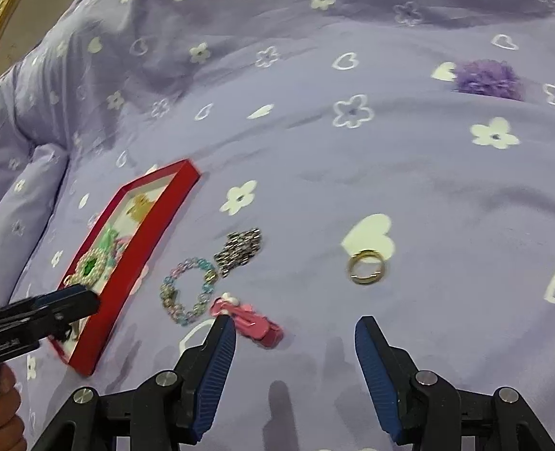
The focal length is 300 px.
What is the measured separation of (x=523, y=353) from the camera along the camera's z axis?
89 millimetres

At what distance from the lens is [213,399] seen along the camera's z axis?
0.079 metres

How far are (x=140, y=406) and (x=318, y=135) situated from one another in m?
0.281

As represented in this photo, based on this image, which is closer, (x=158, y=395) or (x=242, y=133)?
(x=158, y=395)

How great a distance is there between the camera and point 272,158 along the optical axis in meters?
0.307

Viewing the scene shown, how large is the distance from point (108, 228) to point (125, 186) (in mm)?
83

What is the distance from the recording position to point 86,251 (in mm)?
425

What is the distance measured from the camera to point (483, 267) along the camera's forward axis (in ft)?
0.459

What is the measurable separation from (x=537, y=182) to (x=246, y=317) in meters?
0.226

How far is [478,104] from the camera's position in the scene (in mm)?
205

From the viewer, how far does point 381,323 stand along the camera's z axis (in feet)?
0.498

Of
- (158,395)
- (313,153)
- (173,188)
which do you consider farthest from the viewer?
(173,188)

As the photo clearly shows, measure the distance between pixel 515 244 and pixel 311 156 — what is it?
0.642ft

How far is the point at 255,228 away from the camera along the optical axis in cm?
25.5

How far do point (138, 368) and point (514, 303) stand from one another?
0.269m

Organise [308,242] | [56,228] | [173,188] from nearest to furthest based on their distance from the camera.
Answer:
[308,242] → [173,188] → [56,228]

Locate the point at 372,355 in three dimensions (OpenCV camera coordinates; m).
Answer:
(0.033, 0.045, 0.092)

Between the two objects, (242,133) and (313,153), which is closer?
(313,153)

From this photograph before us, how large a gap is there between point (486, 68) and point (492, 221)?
0.177 m

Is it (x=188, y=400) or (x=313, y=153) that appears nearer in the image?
(x=188, y=400)

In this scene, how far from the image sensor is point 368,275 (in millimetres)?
177

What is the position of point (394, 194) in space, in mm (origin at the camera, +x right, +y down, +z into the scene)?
(86, -24, 206)

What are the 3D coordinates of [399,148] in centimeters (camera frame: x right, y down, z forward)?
(10.3, -6.7, 23.1)
